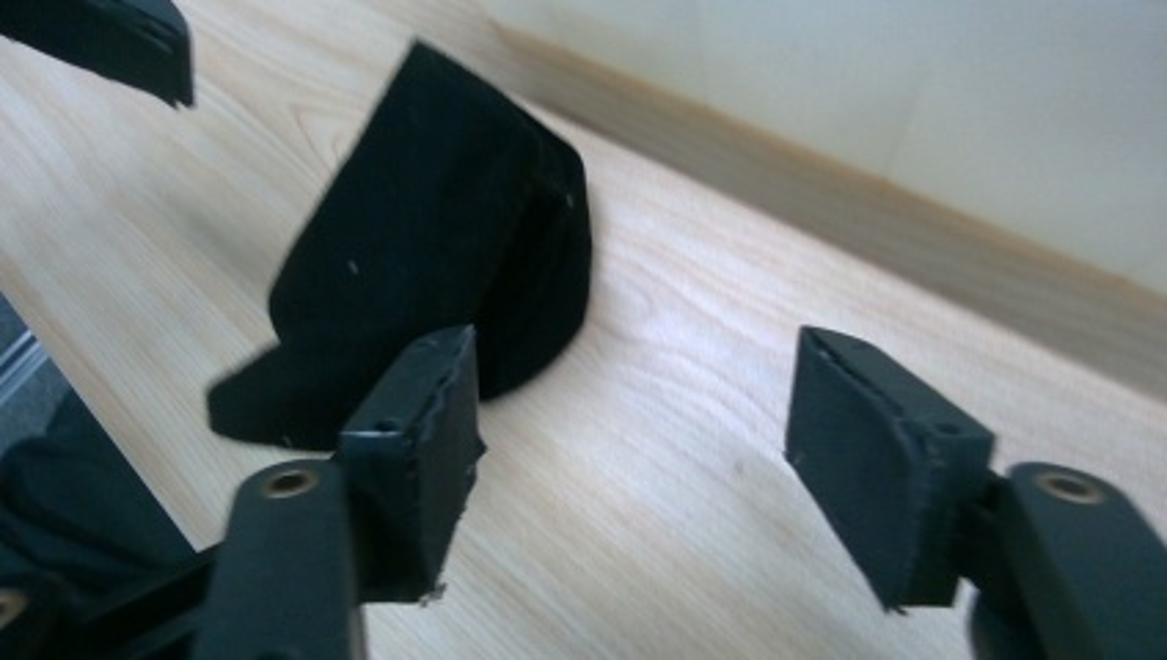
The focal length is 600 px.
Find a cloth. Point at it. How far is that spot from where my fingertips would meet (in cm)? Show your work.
Where the fingertips would meet: pixel (629, 375), depth ≈ 11.2 cm
Cloth: pixel (427, 259), depth ≈ 13.1 cm
Forward = object depth − fingertip depth = 13.1 − 11.2 = 1.9 cm
Right of the fingertips ≈ -4.3 cm
Down from the fingertips ≈ -2.4 cm
Distance = √(forward² + right² + down²) = √(1.9² + (-4.3)² + (-2.4)²) = 5.3 cm
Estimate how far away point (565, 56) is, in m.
0.211
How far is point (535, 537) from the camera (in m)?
0.151
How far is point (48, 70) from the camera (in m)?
0.287
